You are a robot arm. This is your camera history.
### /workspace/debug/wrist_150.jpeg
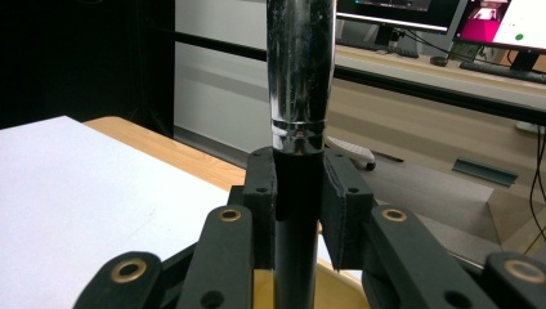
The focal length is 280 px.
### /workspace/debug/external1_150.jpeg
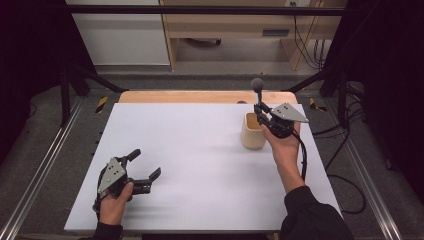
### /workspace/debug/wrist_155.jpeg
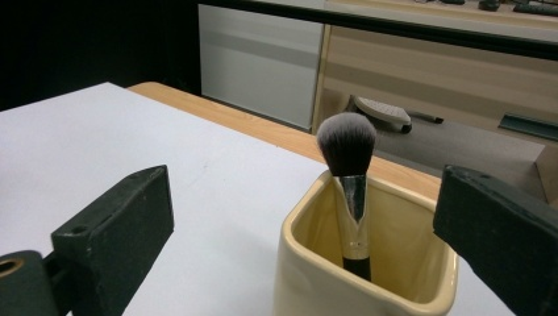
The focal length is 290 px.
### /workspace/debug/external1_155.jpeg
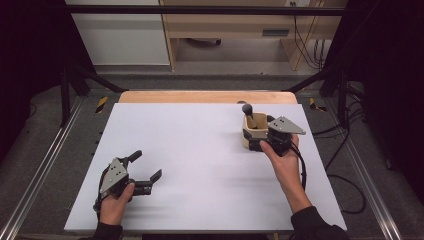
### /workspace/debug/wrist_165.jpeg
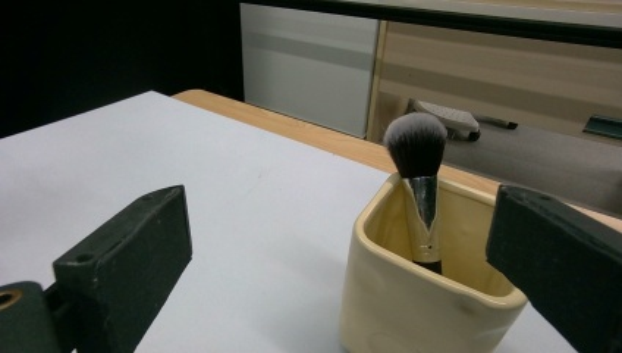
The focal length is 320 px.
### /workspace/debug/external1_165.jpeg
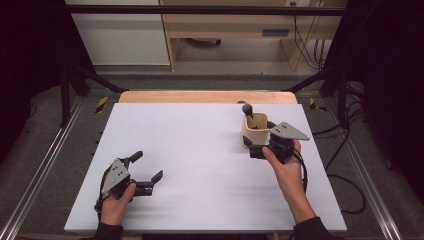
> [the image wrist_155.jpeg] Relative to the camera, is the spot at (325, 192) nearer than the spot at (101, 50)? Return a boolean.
True
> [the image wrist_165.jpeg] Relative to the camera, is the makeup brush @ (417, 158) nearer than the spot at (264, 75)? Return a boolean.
True
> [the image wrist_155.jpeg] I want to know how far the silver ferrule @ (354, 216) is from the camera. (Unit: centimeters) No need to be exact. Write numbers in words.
Seventeen centimetres.
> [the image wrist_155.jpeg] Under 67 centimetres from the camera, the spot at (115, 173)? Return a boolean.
True
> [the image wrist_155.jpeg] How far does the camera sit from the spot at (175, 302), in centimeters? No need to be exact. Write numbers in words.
Twenty-two centimetres.
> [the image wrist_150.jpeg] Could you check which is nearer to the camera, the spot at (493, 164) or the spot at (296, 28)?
The spot at (296, 28).
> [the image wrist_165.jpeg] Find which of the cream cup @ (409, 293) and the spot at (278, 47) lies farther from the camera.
The spot at (278, 47).
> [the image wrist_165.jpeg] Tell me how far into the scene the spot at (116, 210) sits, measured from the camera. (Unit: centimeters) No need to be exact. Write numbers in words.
Thirty-three centimetres.
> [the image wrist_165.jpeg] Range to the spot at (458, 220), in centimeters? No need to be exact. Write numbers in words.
Twenty centimetres.
